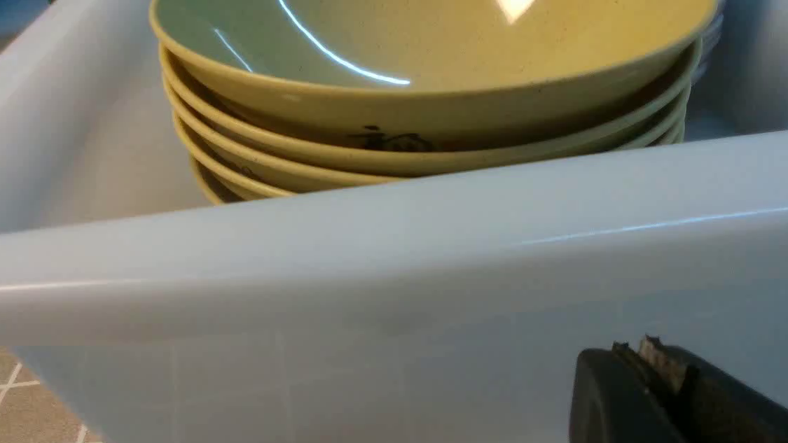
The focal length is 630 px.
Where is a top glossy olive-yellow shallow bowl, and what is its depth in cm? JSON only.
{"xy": [463, 62], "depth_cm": 33.6}
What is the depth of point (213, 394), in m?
0.191
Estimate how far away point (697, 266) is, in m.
0.128
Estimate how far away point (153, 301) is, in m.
0.129
